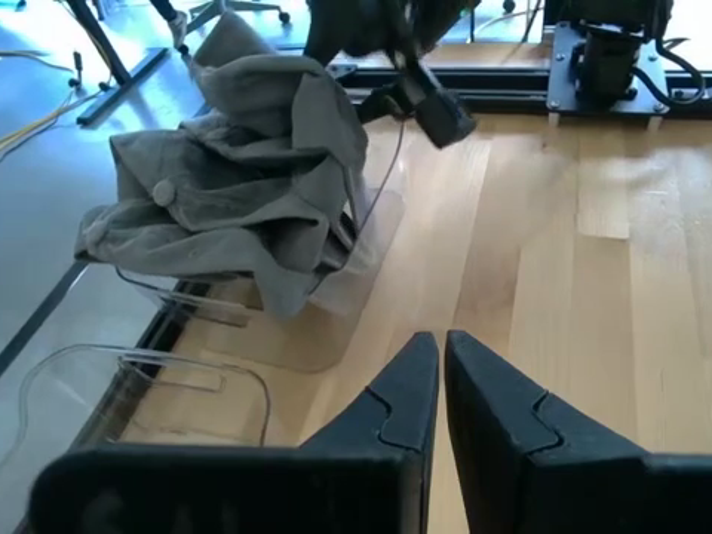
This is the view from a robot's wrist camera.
### the depth at pixel 631,490? [centimeters] Leave out the unit.
3.5

### Please tell me the depth of pixel 295,98 as seen from the camera. [centimeters] Leave out the unit.
31.5

### What distance separates pixel 352,203 from the camera? [centimeters] Leave out the unit.
34.3

### Find which of pixel 637,67 and pixel 552,315 lies farther from the camera.
pixel 637,67

### depth from camera for pixel 25,83
[centimeters] Leave out the unit.
319.7

### Report the depth value at pixel 705,104. [centimeters] Leave out the unit.
49.0

### Report the point-to-point distance between pixel 352,203 and pixel 25,83. [centimeters] Leave out the unit.
371.8

### Between pixel 637,67 and pixel 631,490, how far is it? [centimeters] Leave out the unit.
59.7

